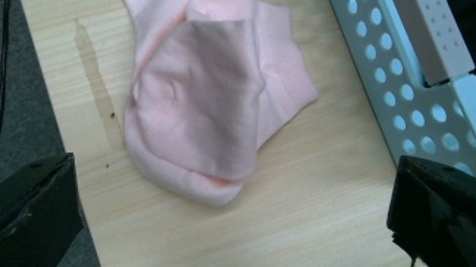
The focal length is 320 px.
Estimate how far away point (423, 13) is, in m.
0.127
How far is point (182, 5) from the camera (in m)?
0.198
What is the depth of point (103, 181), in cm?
19.9
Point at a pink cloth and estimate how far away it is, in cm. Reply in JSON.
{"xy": [222, 82], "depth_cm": 17.5}
